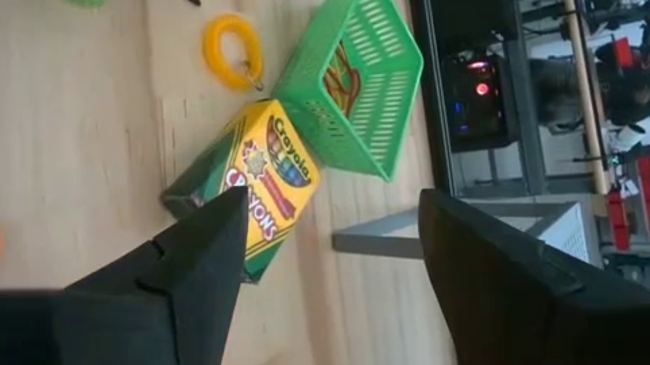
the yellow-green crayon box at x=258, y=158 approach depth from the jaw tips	6.1 inches
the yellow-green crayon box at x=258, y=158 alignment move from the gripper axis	1.5 inches left / 2.3 inches down
